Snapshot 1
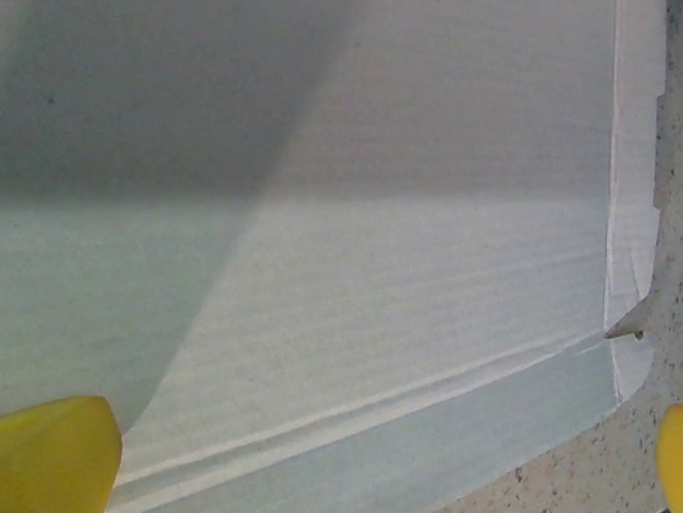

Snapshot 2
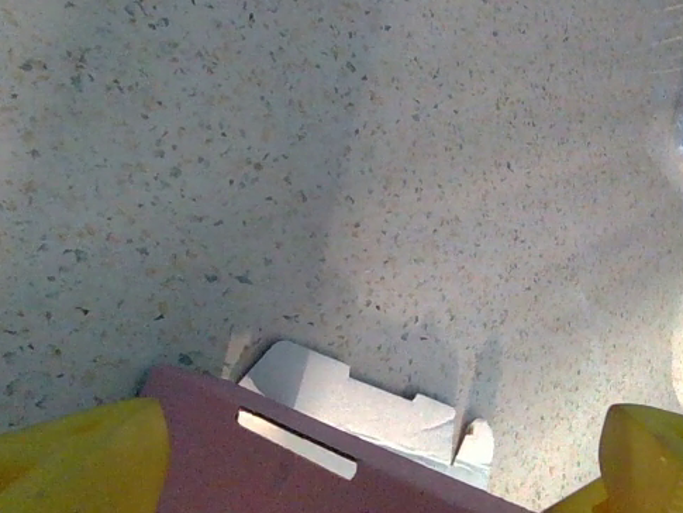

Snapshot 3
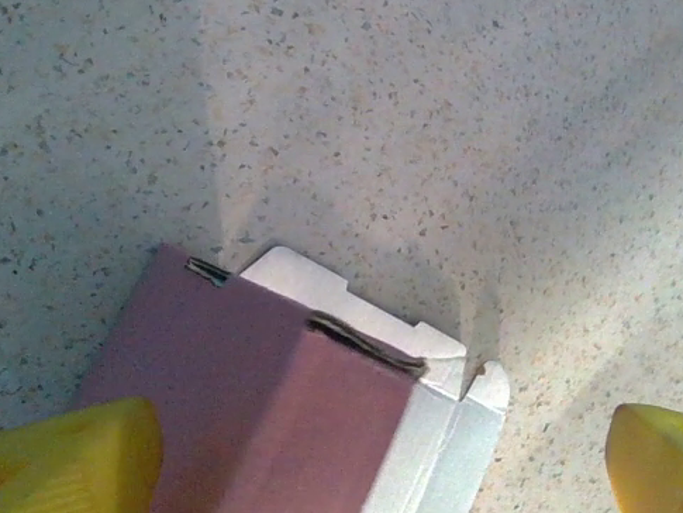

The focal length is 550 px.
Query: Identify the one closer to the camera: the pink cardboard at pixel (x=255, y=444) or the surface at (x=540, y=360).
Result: pink cardboard at pixel (x=255, y=444)
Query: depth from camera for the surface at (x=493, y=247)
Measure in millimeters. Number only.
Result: 269
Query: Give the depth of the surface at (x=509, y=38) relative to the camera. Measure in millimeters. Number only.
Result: 265
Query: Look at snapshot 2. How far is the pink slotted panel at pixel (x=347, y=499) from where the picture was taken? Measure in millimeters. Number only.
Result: 105
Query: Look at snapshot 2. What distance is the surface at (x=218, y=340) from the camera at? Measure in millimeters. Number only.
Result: 182
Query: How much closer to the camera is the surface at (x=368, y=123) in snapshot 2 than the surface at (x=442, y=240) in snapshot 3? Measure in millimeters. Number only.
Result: 38
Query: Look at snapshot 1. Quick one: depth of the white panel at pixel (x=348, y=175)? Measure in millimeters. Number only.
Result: 120
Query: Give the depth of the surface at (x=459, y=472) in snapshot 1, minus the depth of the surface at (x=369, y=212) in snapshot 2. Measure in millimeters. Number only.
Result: -68
